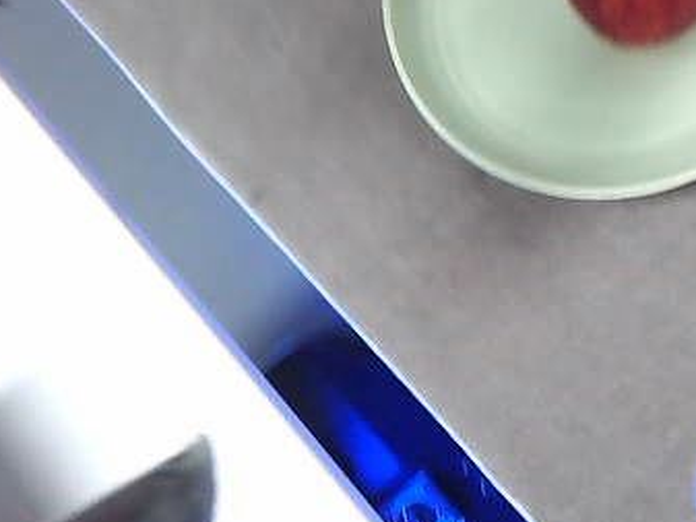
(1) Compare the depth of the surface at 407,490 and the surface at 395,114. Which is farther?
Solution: That's the surface at 407,490.
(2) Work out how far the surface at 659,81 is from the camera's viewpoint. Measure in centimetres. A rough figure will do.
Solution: 41 centimeters.
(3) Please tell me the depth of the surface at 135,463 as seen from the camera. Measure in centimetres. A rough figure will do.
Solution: 44 centimeters from the camera.
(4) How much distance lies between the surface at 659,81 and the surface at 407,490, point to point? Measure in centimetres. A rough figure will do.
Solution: Somewhere around 66 centimeters.
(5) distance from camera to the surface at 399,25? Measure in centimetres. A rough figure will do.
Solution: Roughly 44 centimeters from the viewpoint.
